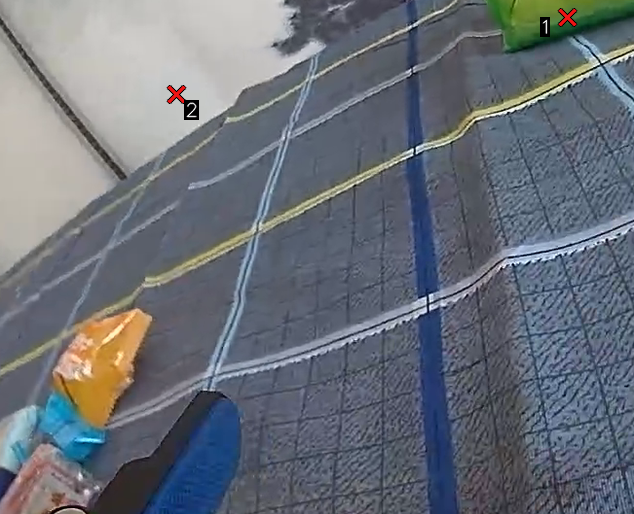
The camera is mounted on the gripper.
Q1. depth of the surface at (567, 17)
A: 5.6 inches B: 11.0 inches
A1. B

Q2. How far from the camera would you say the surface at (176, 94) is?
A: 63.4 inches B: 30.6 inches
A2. B

